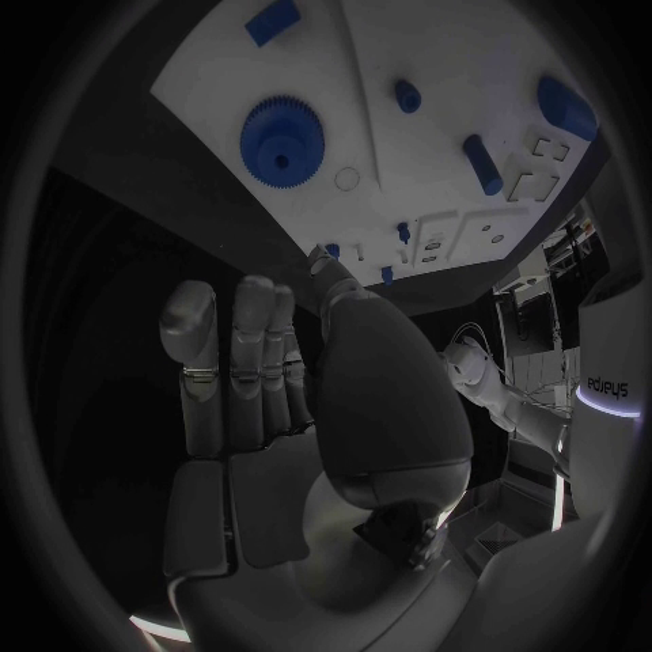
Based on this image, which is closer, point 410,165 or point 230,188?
point 410,165

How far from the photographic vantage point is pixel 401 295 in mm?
453

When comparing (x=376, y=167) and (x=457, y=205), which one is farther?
(x=457, y=205)

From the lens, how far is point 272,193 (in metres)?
0.15

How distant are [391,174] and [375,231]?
89 mm

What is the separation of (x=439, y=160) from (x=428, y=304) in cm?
52.1

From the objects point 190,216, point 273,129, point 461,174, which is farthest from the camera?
point 190,216

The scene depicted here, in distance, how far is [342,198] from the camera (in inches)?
6.60

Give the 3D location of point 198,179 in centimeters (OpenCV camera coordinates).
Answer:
(-11.4, -10.8, 12.4)

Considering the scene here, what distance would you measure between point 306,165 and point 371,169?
60mm

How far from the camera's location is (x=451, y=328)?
1163 mm

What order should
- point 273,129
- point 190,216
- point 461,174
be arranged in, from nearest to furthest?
point 273,129 < point 461,174 < point 190,216

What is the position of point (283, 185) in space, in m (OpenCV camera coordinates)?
(-0.031, -0.090, 0.127)

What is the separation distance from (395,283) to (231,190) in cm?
34.2

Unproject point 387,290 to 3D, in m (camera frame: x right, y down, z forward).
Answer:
(0.155, -0.068, 0.408)

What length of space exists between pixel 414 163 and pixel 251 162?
0.424 feet

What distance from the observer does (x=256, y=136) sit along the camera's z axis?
92 mm

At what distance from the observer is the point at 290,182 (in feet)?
0.41

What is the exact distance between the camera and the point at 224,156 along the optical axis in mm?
109

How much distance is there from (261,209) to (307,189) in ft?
0.18

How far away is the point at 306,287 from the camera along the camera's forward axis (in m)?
0.36

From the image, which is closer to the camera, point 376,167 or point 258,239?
point 376,167

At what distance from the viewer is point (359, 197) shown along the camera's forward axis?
6.56 inches
